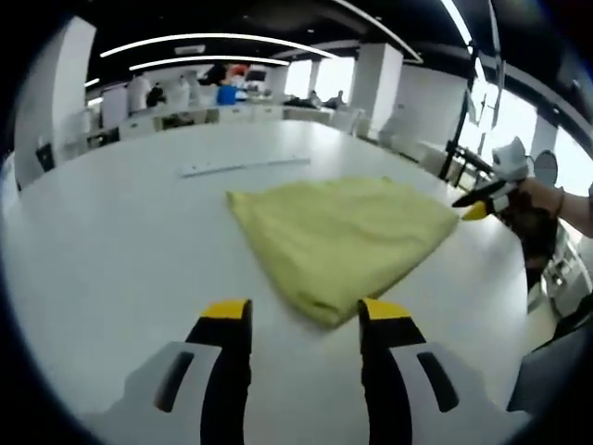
Let me know whether point (x=254, y=108) is farther from the camera than 400 cm. Answer yes or no.
no
From point (x=430, y=278), how far is point (x=202, y=298) (cm)? Tell me briefly.
Close to 23 cm.
What distance is point (x=397, y=239) from the camera at (cm)? Tell me briefly.
The camera is 24 cm from point (x=397, y=239).
